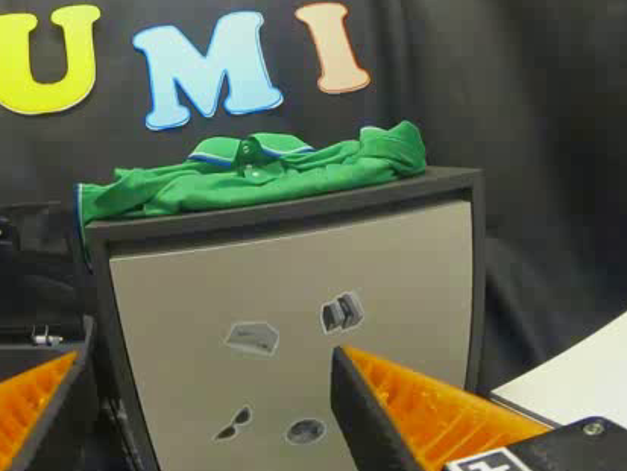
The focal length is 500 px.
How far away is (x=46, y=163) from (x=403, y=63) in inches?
41.98

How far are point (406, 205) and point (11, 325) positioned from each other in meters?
0.614

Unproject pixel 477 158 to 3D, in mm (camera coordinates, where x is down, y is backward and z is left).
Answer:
(-216, -1268, -443)

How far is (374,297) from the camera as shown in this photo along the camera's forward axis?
19.87 inches

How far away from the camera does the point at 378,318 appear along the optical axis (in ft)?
1.688

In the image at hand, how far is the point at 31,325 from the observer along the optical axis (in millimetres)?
674

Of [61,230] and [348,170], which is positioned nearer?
[348,170]

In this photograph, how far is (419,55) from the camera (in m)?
1.370

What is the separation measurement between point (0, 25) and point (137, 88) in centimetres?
43.1

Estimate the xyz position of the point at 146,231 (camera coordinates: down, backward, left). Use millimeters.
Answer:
(-1, -418, 145)

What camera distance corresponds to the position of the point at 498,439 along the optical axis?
0.106m

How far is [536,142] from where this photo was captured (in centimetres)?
111.0

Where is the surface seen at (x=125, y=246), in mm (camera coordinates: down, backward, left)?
(15, -423, 166)

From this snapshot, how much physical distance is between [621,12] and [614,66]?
0.435 feet

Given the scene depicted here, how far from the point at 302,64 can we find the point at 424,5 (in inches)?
17.16

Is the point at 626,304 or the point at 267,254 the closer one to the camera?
the point at 267,254

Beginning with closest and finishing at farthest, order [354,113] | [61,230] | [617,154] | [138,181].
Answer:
[138,181] → [61,230] → [617,154] → [354,113]

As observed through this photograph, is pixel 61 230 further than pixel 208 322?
Yes

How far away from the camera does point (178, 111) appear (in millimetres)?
1202

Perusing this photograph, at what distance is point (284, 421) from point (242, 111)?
956 mm

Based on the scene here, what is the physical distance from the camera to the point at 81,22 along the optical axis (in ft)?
3.540

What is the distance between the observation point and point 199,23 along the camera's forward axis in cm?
118.9

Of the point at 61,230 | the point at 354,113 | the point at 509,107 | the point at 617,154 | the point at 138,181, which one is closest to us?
the point at 138,181
